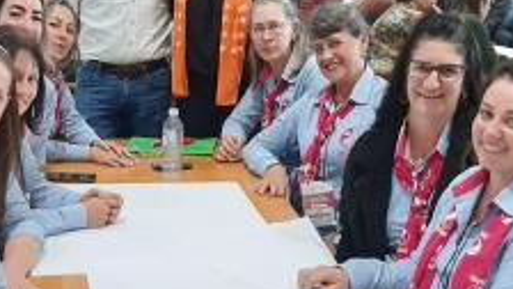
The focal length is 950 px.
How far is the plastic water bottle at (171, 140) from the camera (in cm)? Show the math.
Opposite edges: (172, 106), (171, 173)
Physical span ≈ 23.2 cm
Span in the image = √((172 − 171)² + (173 − 106)²) = 67 px
Distance from the camera = focal length × physical span ÷ span in the image = 950 × 23.2 ÷ 67 = 329.0 cm
